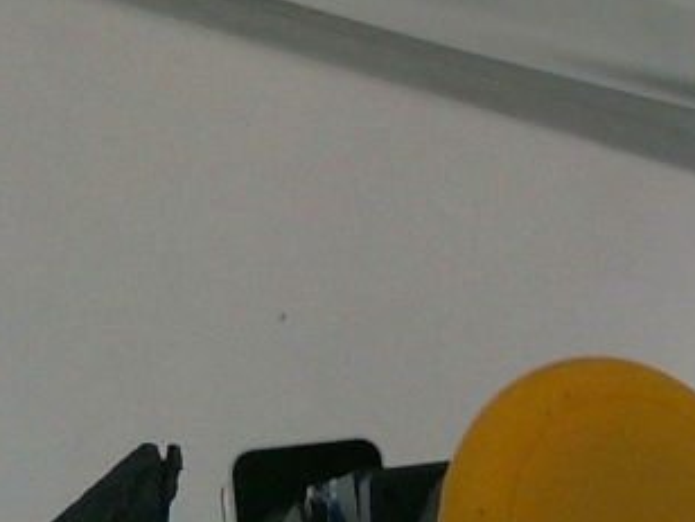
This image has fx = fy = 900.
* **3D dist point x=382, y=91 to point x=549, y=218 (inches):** 8.1
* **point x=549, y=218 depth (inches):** 33.6
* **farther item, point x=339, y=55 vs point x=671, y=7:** point x=339, y=55
